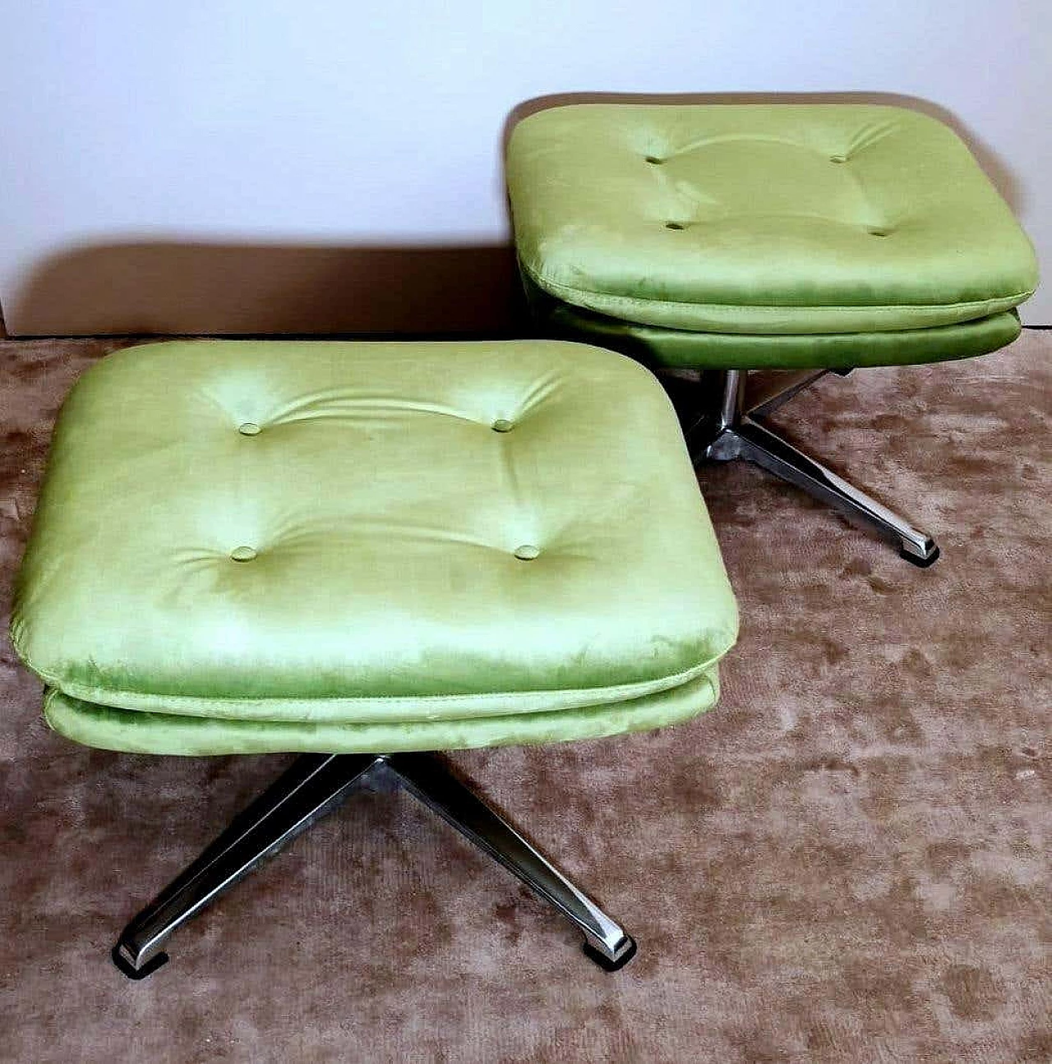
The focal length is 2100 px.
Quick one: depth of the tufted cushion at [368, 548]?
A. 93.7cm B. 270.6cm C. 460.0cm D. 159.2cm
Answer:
D.
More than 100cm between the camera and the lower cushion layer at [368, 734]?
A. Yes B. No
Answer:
A.
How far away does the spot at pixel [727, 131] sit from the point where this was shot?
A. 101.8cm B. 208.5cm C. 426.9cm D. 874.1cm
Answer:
B.
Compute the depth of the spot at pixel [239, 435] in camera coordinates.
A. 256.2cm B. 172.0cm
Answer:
B.
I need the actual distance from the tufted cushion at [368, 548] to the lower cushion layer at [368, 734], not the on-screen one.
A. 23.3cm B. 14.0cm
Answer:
B.
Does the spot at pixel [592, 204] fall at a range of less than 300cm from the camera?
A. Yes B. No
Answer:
A.
